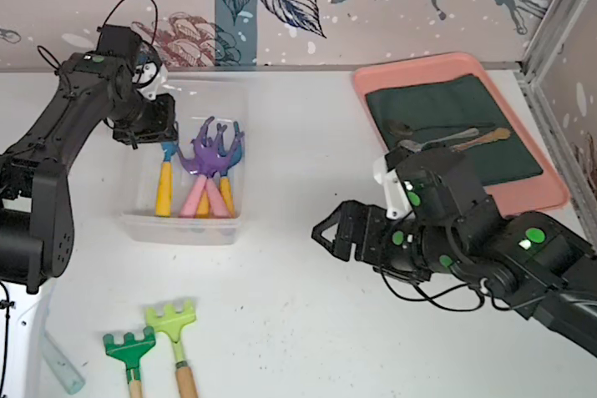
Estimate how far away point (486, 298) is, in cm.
53.8
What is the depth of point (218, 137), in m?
1.073
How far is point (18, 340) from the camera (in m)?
0.635
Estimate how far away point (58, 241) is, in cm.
62.2
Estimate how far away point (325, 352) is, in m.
0.870
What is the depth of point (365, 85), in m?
1.199
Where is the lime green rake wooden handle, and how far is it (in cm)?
(174, 321), 90.3 cm
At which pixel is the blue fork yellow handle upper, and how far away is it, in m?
(228, 163), 1.052 m
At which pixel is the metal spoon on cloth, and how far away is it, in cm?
(407, 144), 108.9 cm
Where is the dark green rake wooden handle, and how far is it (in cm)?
(131, 351), 86.9 cm
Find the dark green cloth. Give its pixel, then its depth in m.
(457, 113), 1.151 m
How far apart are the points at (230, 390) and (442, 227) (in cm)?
41.1
